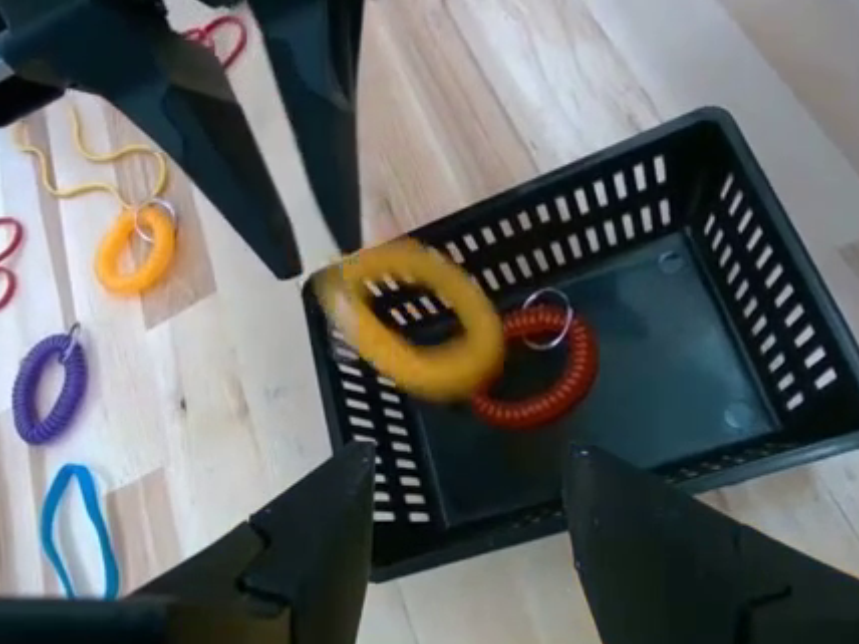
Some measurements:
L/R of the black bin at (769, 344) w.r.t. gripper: Right
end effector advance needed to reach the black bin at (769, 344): 4.2 in
